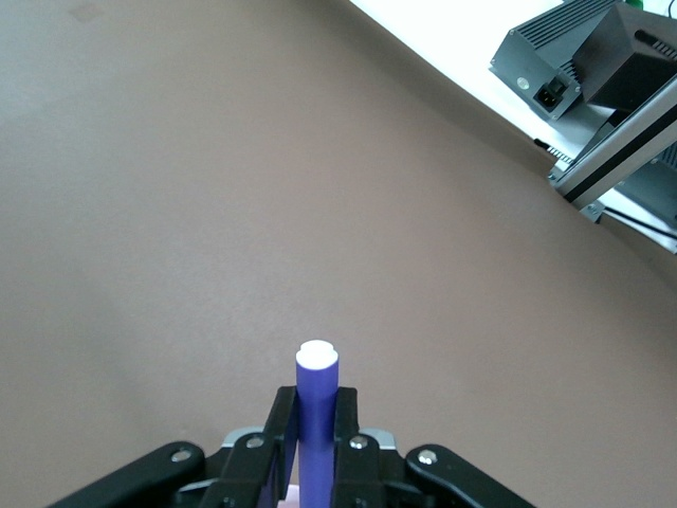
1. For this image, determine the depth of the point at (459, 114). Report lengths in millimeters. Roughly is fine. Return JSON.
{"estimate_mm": 474}
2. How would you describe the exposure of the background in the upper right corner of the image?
Very bright and overexposed
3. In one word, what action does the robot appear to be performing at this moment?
Grasping
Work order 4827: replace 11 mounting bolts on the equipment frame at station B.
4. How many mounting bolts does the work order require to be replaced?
11 bolts
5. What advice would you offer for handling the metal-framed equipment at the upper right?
Avoid striking the equipment or snagging its cables when moving nearby.
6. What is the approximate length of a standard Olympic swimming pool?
50 metres
